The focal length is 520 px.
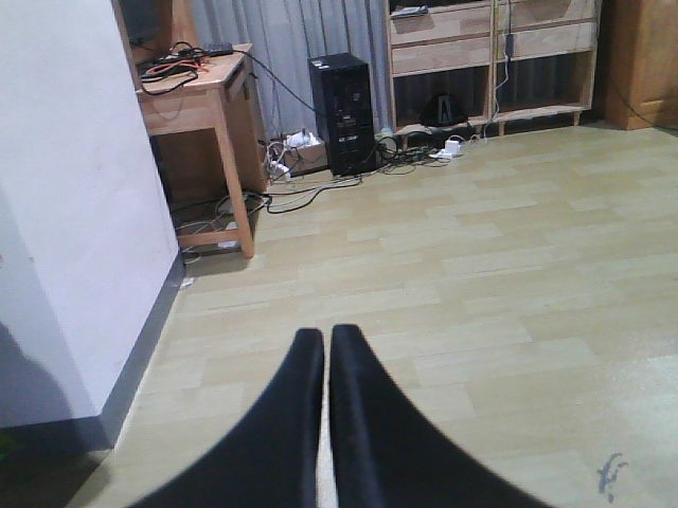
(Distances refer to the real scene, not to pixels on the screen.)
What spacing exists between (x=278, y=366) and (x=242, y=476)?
1514mm

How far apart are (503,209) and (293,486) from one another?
236.3 cm

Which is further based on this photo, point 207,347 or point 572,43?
point 572,43

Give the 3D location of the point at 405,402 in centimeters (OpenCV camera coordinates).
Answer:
(1.3, 2.7, 8.3)

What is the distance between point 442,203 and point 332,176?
29.40 inches

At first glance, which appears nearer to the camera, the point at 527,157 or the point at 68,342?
the point at 68,342

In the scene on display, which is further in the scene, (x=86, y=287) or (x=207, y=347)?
(x=207, y=347)

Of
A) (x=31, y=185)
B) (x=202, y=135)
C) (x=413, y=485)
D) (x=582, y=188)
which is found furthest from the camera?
(x=202, y=135)

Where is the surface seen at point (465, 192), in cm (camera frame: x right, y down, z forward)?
(66.6, -19.4, 250.3)

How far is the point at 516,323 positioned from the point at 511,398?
314 millimetres

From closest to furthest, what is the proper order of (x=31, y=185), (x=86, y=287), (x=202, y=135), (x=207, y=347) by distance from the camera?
(x=31, y=185) < (x=86, y=287) < (x=207, y=347) < (x=202, y=135)

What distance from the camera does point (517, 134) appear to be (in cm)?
318.1

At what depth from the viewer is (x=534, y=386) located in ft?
4.373

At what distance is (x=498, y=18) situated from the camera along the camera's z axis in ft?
9.431

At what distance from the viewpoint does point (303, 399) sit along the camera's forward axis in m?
0.085

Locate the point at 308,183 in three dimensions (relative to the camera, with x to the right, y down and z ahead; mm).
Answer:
(-94, -271, 2880)

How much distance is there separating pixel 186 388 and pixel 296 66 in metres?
2.369

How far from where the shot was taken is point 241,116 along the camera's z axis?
267.5cm

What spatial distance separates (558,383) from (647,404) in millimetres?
193

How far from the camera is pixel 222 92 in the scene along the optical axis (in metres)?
1.953

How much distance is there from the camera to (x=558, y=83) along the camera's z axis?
11.175 feet

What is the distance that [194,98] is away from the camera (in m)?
1.894

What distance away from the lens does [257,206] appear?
266.4cm
